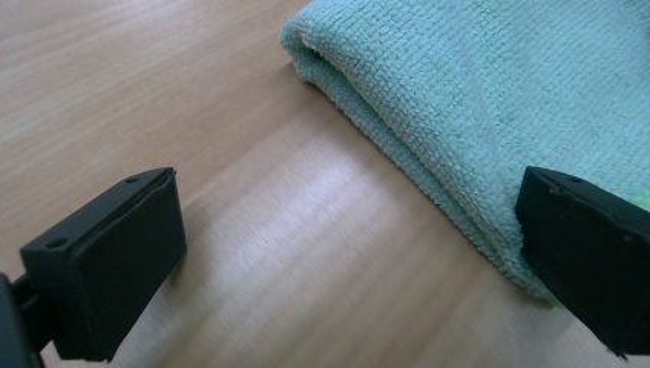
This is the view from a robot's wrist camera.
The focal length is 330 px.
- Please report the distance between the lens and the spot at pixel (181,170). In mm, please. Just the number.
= 104
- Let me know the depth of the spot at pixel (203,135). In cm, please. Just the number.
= 11
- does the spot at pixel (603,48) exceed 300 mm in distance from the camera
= No
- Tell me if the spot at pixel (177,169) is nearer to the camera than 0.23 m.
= Yes
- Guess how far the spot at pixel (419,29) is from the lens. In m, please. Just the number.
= 0.09
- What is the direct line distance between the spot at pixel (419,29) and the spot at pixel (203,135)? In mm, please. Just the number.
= 73
